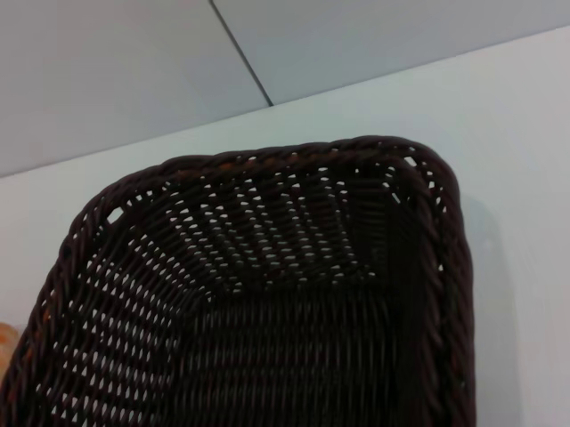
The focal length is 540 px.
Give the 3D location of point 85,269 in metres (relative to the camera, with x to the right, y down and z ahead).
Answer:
(-0.112, 0.030, 0.296)

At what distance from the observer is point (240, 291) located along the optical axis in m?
0.370

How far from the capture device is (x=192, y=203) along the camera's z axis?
0.314m

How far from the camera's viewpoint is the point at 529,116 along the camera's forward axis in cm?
36.9

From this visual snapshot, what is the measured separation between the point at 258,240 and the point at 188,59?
0.195m

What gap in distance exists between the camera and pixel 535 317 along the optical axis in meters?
0.292

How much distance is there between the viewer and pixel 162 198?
12.32 inches

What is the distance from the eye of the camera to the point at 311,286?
0.353 metres

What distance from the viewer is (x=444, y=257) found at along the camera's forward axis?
0.705ft

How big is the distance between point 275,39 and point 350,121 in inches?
3.43

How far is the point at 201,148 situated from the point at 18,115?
0.186 metres

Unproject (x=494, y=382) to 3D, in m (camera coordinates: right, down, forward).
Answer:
(0.105, 0.087, 0.281)

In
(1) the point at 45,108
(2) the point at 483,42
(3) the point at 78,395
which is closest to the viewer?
(3) the point at 78,395

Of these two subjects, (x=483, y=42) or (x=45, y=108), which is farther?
(x=45, y=108)

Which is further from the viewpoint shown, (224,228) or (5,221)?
(5,221)

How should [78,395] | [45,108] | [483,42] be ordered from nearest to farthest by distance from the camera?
[78,395] < [483,42] < [45,108]

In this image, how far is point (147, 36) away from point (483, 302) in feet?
1.036

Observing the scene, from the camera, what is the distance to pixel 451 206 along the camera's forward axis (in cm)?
22.8

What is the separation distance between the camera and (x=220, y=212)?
316 mm

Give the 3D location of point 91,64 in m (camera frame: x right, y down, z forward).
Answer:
(-0.168, -0.127, 0.459)

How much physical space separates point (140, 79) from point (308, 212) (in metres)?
0.248

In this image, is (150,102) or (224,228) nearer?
(224,228)

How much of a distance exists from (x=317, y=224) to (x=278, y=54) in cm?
18.6
